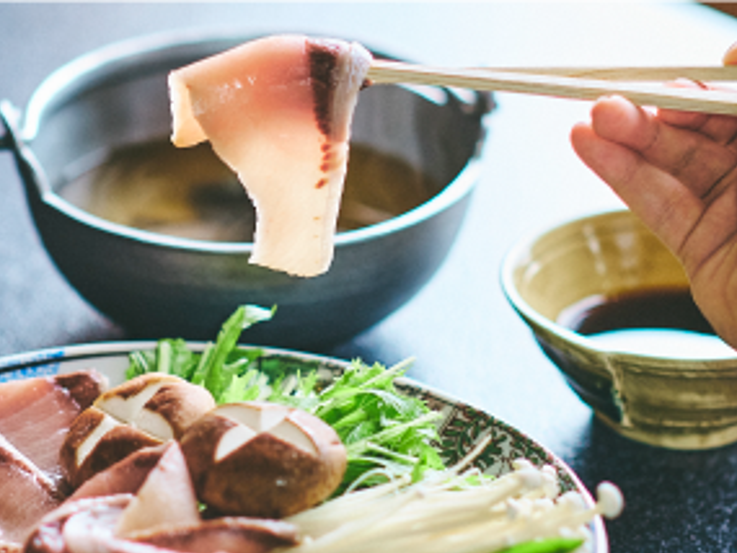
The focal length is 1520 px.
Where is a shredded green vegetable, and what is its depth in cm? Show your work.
Position in the image: (337, 404)
Edges: (164, 339), (440, 458)
Span in pixels = sqrt((440 - 164)^2 + (458 - 339)^2) = 301 px
Physical span ≈ 10.2 cm
Depth = focal length * physical span / span in pixels = 1520 * 10.2 / 301 = 51.5 cm
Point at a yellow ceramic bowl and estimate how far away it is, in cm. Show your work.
Position in the image: (619, 373)
Edges: (534, 239), (730, 443)
Span in pixels = sqrt((730 - 534)^2 + (443 - 239)^2) = 283 px
Physical span ≈ 9.9 cm
Depth = focal length * physical span / span in pixels = 1520 * 9.9 / 283 = 53.2 cm
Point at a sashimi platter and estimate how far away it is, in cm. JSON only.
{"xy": [179, 533], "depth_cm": 42.6}
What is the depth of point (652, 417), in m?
0.531
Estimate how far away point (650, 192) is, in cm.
52.9
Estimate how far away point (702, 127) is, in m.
0.542
